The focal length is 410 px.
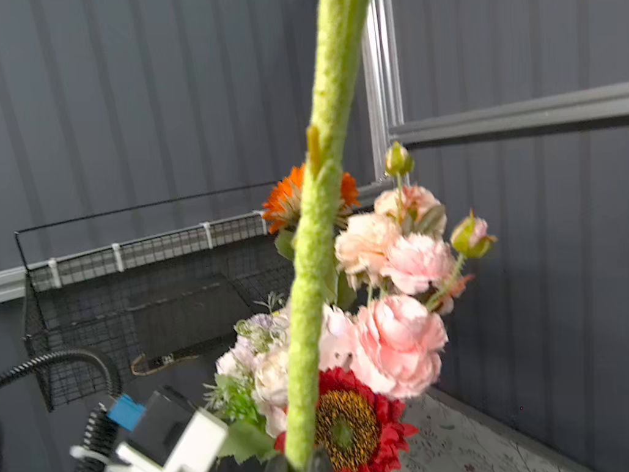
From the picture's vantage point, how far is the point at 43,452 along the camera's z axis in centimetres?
53.1

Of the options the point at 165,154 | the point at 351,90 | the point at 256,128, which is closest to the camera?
the point at 351,90

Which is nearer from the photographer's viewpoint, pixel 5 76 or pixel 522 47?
pixel 5 76

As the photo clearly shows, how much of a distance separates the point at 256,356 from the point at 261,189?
1.088 feet

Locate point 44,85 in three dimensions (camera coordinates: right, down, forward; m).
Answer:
(-0.331, -0.172, 0.495)

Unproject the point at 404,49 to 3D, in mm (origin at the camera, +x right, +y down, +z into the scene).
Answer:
(152, -300, 715)

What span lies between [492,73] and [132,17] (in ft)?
1.627

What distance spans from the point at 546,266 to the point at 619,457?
0.253m

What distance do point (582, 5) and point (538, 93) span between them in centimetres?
9.7

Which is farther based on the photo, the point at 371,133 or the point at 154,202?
the point at 371,133

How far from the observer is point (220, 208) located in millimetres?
619

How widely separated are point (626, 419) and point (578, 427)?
2.79 inches

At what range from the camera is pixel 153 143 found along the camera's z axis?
564mm

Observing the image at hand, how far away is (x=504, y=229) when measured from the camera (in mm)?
631

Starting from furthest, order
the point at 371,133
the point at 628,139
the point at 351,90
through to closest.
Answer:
the point at 371,133 → the point at 628,139 → the point at 351,90

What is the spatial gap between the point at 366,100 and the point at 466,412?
0.557 meters

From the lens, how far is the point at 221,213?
0.619 meters

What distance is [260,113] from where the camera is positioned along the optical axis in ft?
2.100

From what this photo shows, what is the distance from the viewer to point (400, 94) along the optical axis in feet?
2.453

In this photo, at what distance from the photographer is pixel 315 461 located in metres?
0.086

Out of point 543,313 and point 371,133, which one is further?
point 371,133

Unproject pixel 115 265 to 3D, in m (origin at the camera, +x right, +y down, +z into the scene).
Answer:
(-0.264, 0.036, 0.537)

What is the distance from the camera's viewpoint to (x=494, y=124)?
1.927 feet
